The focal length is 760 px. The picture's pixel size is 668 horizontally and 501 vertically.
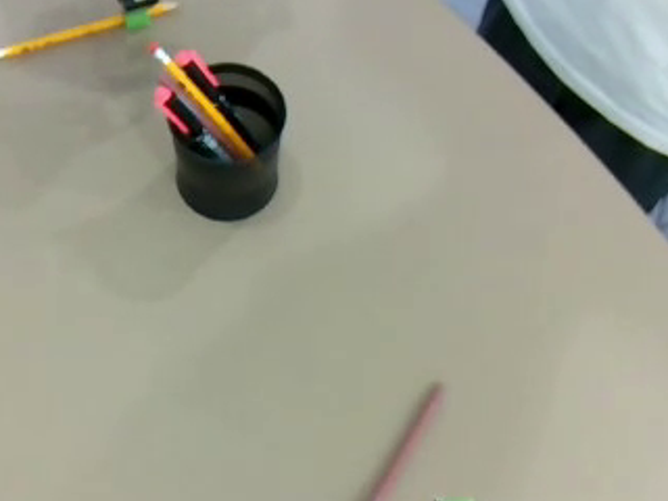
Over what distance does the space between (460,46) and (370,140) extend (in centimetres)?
14.1

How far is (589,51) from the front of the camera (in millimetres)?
779

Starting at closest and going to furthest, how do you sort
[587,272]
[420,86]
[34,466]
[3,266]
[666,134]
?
[34,466] → [3,266] → [587,272] → [420,86] → [666,134]

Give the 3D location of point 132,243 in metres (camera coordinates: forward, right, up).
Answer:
(0.576, -0.156, 0.007)

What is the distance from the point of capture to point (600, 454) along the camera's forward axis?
0.56 m

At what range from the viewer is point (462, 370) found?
0.57m

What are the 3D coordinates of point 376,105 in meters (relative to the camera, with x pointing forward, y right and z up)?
(0.650, 0.039, 0.125)

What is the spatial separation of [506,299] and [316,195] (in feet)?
0.57

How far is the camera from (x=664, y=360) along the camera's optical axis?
59.8 centimetres

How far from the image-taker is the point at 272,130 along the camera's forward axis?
1.821ft

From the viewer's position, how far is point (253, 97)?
548 millimetres

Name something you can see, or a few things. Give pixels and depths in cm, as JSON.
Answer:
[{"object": "table", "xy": [67, 378], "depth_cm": 52.9}]

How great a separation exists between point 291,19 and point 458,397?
36.4 cm

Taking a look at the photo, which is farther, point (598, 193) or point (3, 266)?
point (598, 193)

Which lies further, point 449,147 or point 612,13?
point 612,13

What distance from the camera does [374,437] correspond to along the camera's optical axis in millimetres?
544

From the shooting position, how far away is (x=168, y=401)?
0.53 meters

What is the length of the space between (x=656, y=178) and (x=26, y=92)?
2.368ft
